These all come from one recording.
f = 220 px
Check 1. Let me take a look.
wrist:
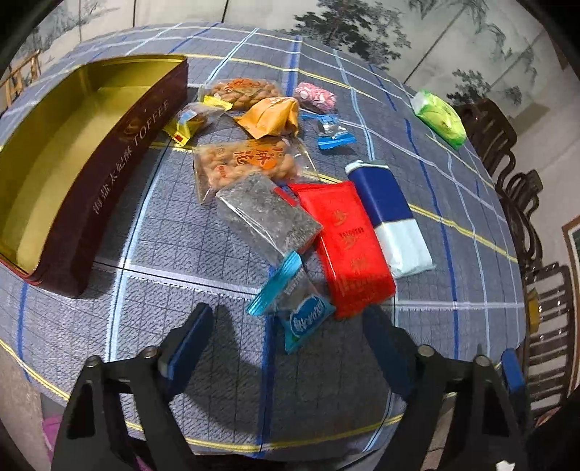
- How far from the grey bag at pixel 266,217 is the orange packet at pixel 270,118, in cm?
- 9.1 cm.
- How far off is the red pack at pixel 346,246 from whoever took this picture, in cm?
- 16.0 cm.
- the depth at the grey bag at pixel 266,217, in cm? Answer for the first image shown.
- 13.3 cm.
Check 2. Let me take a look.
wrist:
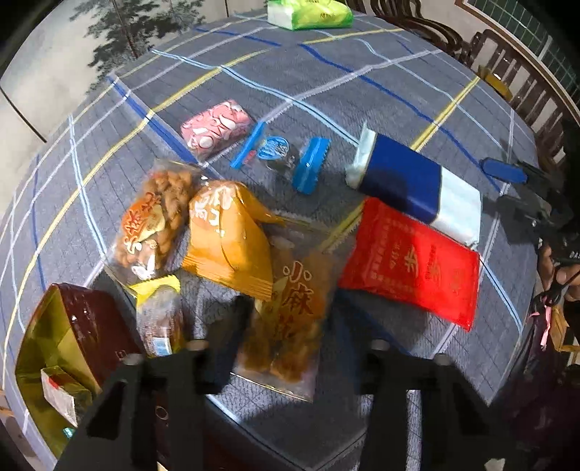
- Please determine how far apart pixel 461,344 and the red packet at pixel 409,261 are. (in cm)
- 8.3 cm.
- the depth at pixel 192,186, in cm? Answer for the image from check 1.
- 15.4 cm.
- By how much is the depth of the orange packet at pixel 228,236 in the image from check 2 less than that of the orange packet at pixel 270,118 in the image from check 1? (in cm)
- 5.8 cm.
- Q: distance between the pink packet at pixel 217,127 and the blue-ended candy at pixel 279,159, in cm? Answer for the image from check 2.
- 5.4 cm.
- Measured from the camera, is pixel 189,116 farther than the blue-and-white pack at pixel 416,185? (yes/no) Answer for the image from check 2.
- Yes.
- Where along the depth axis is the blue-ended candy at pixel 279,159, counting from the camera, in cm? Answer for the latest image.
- 13.3 cm.
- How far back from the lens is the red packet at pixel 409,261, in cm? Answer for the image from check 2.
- 12.2 cm.
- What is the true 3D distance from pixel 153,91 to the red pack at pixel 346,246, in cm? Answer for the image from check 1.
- 19.9 cm.
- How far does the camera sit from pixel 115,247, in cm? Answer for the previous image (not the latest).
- 11.9 cm.
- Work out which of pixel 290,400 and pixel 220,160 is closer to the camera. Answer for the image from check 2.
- Pixel 290,400.
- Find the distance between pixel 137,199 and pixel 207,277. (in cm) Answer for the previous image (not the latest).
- 8.1 cm.
